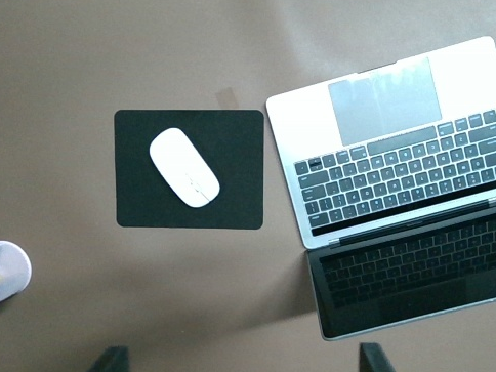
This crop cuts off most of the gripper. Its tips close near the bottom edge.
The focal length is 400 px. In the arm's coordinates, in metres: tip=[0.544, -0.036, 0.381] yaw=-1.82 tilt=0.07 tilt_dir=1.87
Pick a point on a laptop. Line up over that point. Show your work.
Laptop: at (403, 143)
Where the gripper would land: (280, 214)
Offset right in the image ≈ 0.163 m
Offset up in the image ≈ 0.092 m
Image right, in the arm's axes = (cos(yaw), sin(yaw)) = (cos(-1.82), sin(-1.82)) = (-0.247, -0.969)
Image up, in the arm's axes = (-sin(yaw), cos(yaw)) = (0.969, -0.247)
Move = offset right × image right + offset up × image up = 0.163 × (-0.247, -0.969) + 0.092 × (0.969, -0.247) = (0.049, -0.181) m
Target = tip + move = (0.544, -0.036) + (0.049, -0.181) = (0.593, -0.217) m
Length of the move = √(0.049² + (-0.181)²) = 0.188 m
Lined up before moving (within 0.02 m)? 0.188 ≥ 0.02, so no
